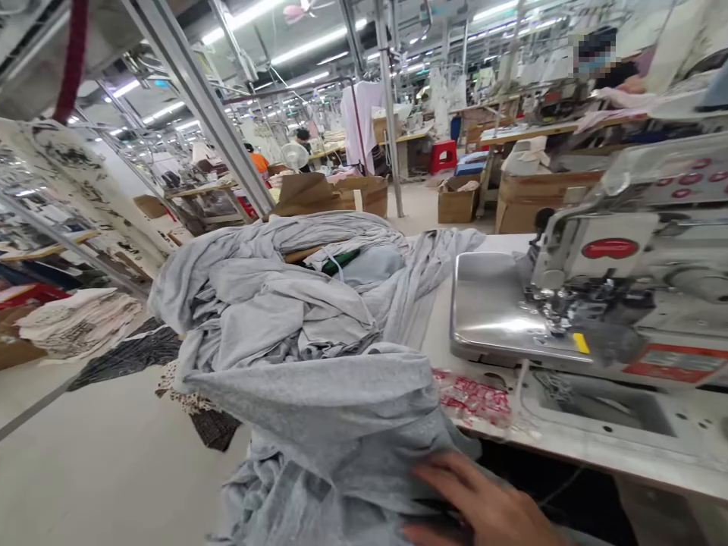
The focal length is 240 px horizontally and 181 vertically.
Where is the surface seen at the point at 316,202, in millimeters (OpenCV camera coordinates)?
(-147, -281, 709)

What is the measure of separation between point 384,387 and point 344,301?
0.19 m

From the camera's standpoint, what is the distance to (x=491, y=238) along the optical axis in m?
0.63

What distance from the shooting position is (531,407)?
312mm

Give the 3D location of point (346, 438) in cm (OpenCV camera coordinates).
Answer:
(-2.1, 26.1, 28.3)

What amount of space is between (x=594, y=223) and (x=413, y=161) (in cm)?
426.1

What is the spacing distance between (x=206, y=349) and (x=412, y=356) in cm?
37.8

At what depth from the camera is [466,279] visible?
0.38 m

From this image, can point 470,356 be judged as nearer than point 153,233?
Yes

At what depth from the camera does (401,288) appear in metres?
0.47

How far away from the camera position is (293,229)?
578 millimetres

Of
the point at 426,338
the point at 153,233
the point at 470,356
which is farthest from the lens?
the point at 153,233

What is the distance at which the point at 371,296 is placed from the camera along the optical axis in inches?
18.10

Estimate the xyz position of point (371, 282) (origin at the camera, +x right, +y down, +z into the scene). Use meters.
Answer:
(0.014, 0.027, 0.528)

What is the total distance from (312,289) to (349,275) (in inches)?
5.11

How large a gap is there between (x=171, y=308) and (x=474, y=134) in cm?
353.1

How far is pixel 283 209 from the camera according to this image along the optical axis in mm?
667

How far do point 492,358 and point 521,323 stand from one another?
84mm

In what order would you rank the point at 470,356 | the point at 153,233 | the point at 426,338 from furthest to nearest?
the point at 153,233 → the point at 426,338 → the point at 470,356

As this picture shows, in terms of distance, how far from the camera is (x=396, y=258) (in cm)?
56.2

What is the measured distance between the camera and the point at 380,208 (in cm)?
215.1

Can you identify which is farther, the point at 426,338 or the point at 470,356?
the point at 426,338

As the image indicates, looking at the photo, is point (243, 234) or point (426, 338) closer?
point (426, 338)
